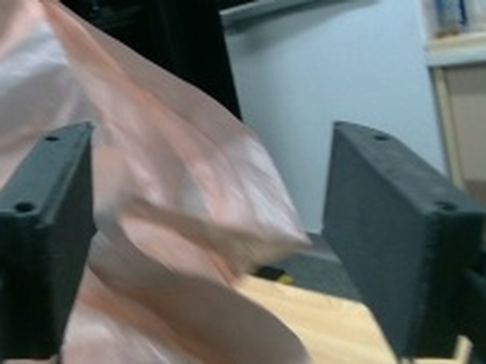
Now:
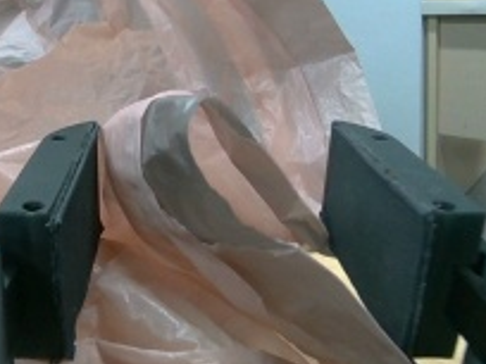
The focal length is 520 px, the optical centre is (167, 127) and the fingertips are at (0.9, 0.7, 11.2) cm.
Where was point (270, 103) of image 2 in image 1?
[208, 182]
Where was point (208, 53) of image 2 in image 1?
[157, 154]
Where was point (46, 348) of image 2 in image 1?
[37, 350]
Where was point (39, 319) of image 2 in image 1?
[30, 323]
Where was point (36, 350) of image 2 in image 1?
[27, 353]
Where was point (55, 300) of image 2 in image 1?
[47, 303]
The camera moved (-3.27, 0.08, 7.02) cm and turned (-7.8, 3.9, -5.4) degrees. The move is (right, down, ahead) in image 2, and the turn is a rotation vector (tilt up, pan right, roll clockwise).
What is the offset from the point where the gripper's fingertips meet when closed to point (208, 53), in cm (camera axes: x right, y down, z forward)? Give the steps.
In image 1: (157, 154)
Lens distortion: small
With the camera's turn undone = (157, 154) rotated by (7.8, -3.9, 5.4) degrees = (122, 80)
Parallax in x = 122 − 208 = -86 px
Pixels from centre = 122 − 167 = -45 px
Depth = (focal length × move right − pixels from centre × move ahead) / parallax = (520 × (-3.27) − (-45) × 7.02) / (-86) = (-1700.4 − (-315.9)) / (-86) = -1384.5 / (-86) = 16.1 cm
Right of the camera = (x − centre x) × depth / focal length = (208 − 167) × 16.1 / 520 = 1.3 cm
Down from the camera = (y − centre y) × depth / focal length = (53 − 127) × 16.1 / 520 = -2.3 cm
From the fingertips = (right, down, depth) − fingertips = (1.3, -2.3, 16.1) − (0.9, 0.7, 11.2) = (0.4, -3.0, 4.9) cm
Would closing now pinch that exact spot? no
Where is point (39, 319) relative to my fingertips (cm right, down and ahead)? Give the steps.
In image 1: (30, 323)
Lens distortion: small
With the camera's turn undone = (30, 323) rotated by (7.8, -3.9, 5.4) degrees = (-17, 234)
Parallax in y = 234 − 319 = -85 px
Pixels from centre = 234 − 127 = 107 px
Depth = (focal length × move down − pixels from centre × move ahead) / parallax = (520 × 0.08 − 107 × 7.02) / (-85) = (41.6 − 751.14) / (-85) = -709.54 / (-85) = 8.3 cm
Right of the camera = (x − centre x) × depth / focal length = (39 − 167) × 8.3 / 520 = -2.0 cm
Down from the camera = (y − centre y) × depth / focal length = (319 − 127) × 8.3 / 520 = 3.1 cm
From the fingertips = (right, down, depth) − fingertips = (-2.0, 3.1, 8.3) − (0.9, 0.7, 11.2) = (-2.9, 2.4, -2.9) cm
Would closing now pinch that exact spot? maybe
